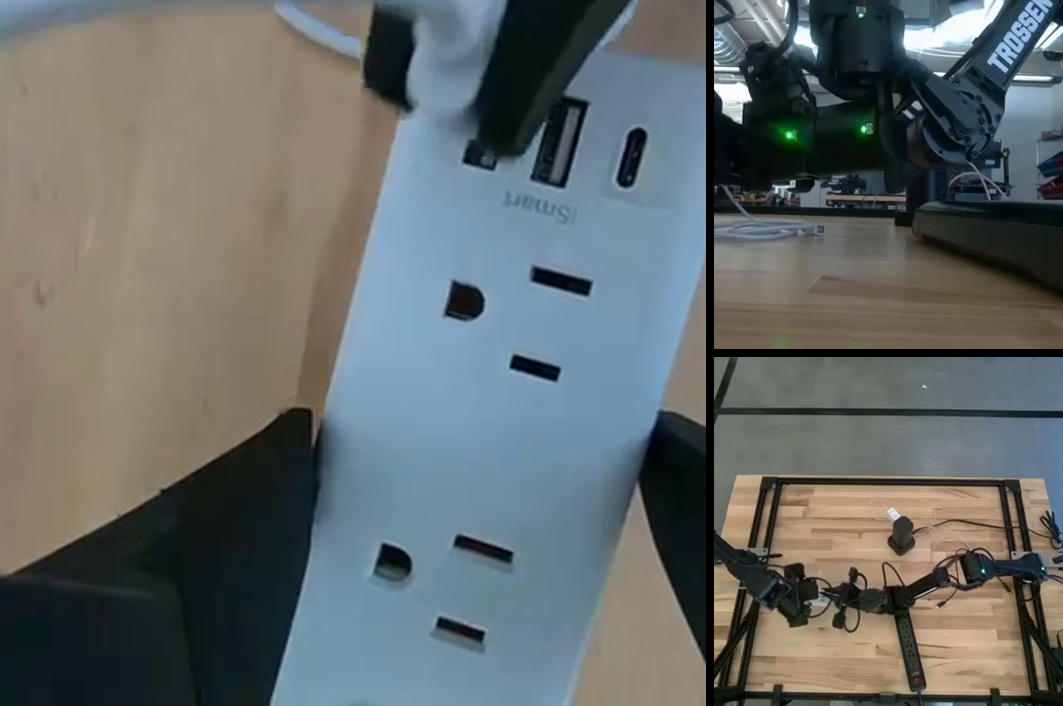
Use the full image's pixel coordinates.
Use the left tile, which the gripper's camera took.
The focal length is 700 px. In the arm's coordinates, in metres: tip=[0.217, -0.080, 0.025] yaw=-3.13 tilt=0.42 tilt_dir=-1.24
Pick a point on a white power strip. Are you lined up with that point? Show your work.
White power strip: at (492, 398)
Spot straight below the gripper: (466, 448)
Offset right in the picture ≈ 0.004 m
Offset up in the picture ≈ 0.008 m
Picture right, in the arm's axes = (cos(yaw), sin(yaw)) = (cos(-3.13), sin(-3.13)) = (-1.000, -0.012)
Picture up, in the arm's axes = (-sin(yaw), cos(yaw)) = (0.012, -1.000)
Move = offset right × picture right + offset up × picture up = 0.004 × (-1.000, -0.012) + 0.008 × (0.012, -1.000) = (-0.004, -0.008) m
New position = tip + move = (0.217, -0.080) + (-0.004, -0.008) = (0.213, -0.088) m
Length of the move = √((-0.004)² + (-0.008)²) = 0.009 m
Lined up (within 0.02 m)? 0.009 < 0.02, so yes
